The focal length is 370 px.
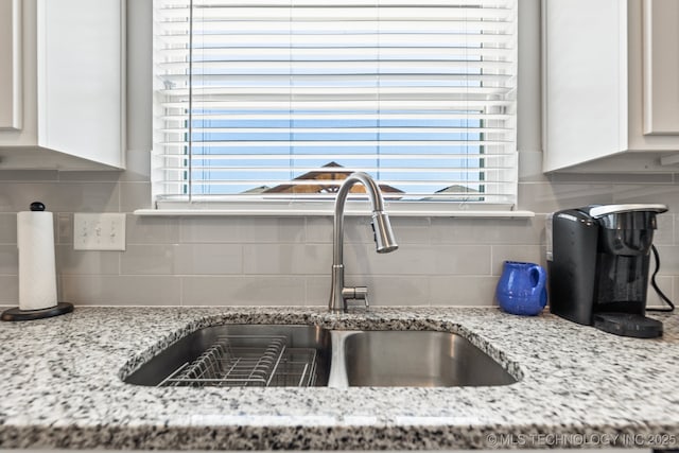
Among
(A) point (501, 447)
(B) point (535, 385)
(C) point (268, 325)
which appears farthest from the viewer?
(C) point (268, 325)

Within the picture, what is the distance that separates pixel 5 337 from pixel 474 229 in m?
1.27

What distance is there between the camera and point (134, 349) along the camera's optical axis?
2.55 feet

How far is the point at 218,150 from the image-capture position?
4.06ft

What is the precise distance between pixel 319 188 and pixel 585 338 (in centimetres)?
84

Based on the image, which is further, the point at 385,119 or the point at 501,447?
the point at 385,119

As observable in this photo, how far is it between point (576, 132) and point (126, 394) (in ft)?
3.87

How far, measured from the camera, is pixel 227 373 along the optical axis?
93 cm

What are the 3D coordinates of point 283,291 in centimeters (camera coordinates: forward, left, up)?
(117, 18, -21)

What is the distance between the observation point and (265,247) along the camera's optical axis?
117 cm

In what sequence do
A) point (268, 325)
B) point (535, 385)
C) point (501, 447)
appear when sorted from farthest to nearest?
point (268, 325) > point (535, 385) > point (501, 447)

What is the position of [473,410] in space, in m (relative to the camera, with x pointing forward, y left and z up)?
(0.53, -0.19, -0.26)

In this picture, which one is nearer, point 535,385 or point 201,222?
point 535,385

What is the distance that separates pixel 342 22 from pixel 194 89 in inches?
21.0

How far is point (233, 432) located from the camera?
49 cm

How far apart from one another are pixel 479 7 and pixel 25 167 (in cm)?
151

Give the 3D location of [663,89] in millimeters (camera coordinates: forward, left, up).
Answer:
(792, -699, 295)

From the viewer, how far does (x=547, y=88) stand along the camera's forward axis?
45.4 inches

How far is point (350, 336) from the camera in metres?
1.00

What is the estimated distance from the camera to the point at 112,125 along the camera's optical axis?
3.65ft

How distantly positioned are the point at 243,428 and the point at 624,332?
2.86 ft

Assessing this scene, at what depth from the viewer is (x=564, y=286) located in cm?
101

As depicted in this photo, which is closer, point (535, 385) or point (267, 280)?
point (535, 385)
